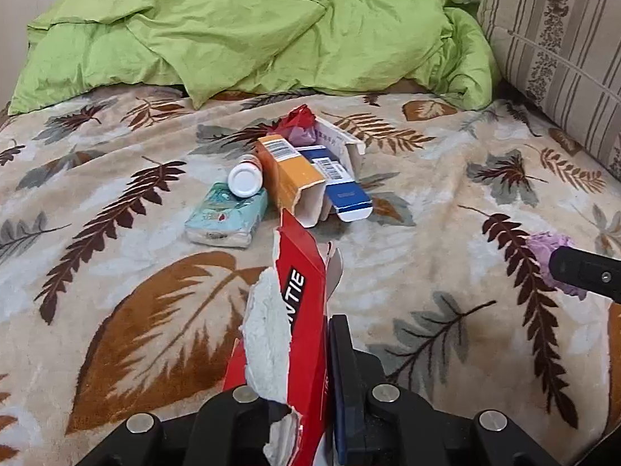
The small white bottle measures 0.03 metres across.
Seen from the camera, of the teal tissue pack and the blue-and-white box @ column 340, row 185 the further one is the blue-and-white box.
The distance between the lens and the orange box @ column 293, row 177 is 0.28 metres.
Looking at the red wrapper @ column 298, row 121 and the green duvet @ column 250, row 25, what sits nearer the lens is the red wrapper.
